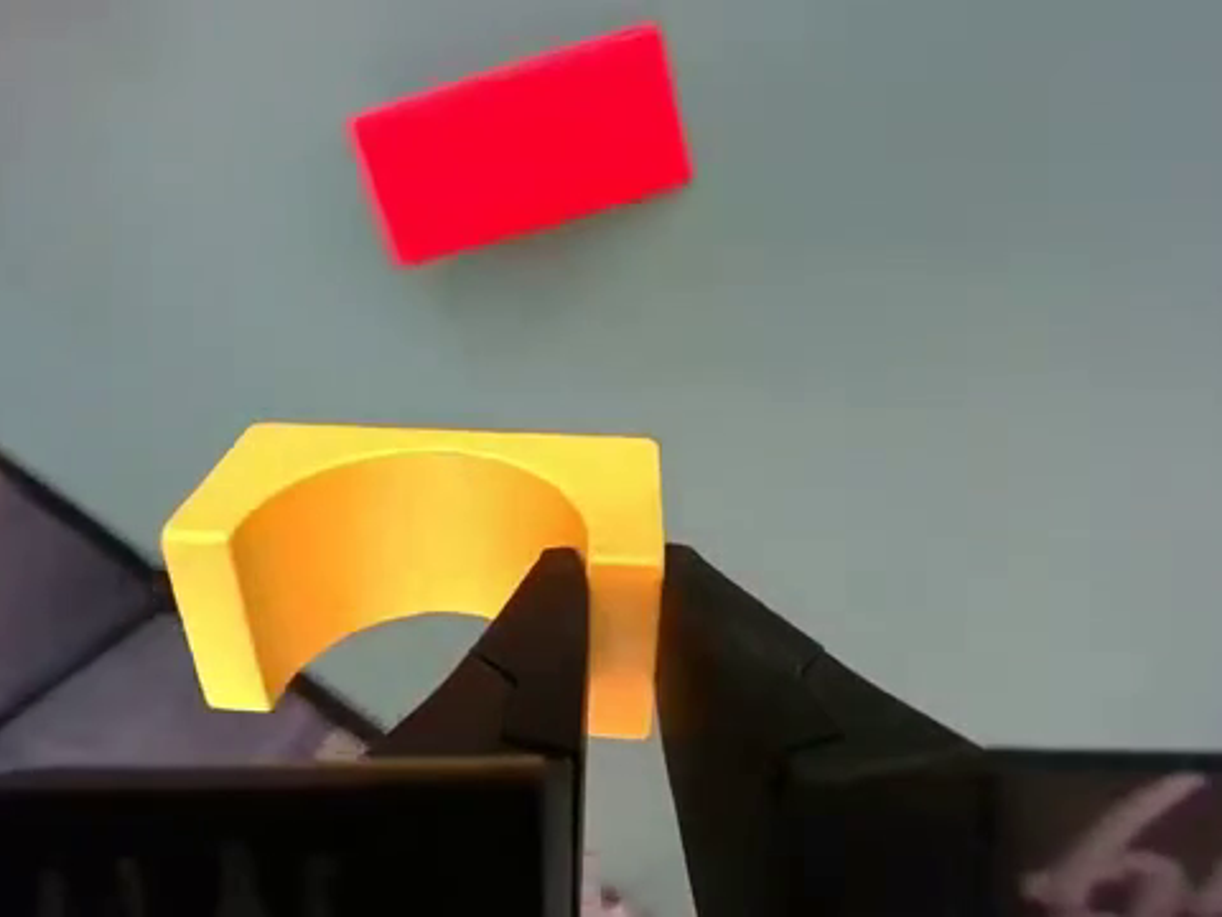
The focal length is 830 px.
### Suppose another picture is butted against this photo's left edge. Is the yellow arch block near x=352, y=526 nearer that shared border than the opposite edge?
Yes.

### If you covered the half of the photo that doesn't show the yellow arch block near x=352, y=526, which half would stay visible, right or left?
Left.

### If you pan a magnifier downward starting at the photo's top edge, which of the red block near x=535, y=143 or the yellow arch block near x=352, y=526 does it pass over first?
The red block.

